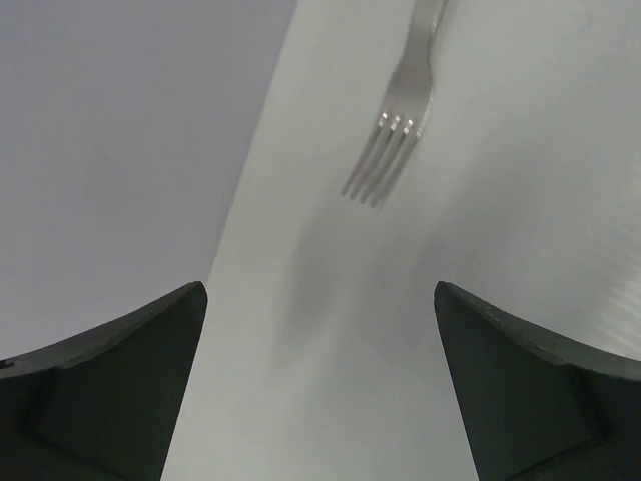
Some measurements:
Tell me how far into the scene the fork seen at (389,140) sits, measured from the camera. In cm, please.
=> 20 centimetres from the camera.
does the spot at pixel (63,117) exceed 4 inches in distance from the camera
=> Yes.
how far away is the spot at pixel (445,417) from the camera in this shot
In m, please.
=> It's about 0.20 metres away.
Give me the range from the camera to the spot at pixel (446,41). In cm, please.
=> Looks like 17 centimetres.
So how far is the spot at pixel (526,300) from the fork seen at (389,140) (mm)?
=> I'd say 98 millimetres.
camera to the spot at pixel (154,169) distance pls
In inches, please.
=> 8 inches.
